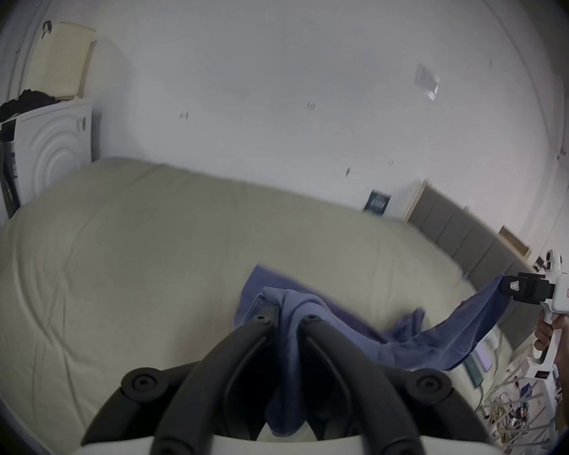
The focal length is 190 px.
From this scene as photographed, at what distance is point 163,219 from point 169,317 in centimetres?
35.0

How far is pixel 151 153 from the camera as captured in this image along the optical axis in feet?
2.90

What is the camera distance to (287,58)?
71.4 cm

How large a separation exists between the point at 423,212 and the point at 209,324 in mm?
1352

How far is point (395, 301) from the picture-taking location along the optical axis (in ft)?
1.80

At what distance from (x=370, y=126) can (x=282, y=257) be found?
2.958 feet

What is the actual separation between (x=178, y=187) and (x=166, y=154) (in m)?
0.34

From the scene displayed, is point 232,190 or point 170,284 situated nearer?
point 170,284

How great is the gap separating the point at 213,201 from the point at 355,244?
24.64 inches

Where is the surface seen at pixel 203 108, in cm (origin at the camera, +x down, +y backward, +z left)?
(-60.7, -81.0, 41.9)

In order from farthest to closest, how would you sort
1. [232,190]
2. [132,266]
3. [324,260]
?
[232,190] → [324,260] → [132,266]

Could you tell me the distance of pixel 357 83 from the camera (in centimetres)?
79.8

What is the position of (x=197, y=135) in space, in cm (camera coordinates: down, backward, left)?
(-48.3, -88.0, 46.2)

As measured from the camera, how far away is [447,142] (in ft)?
3.22

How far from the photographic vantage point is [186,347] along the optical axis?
27.1 centimetres

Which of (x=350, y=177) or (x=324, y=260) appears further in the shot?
(x=350, y=177)

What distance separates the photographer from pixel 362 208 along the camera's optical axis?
1.21 meters

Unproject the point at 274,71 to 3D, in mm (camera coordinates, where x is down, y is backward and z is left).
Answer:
(-770, -750, 52)

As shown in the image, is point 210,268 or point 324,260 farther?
point 324,260

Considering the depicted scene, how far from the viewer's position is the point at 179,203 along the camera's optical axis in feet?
2.12

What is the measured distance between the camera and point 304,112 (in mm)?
879

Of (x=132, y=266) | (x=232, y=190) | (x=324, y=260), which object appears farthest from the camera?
(x=232, y=190)

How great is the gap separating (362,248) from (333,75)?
0.89m
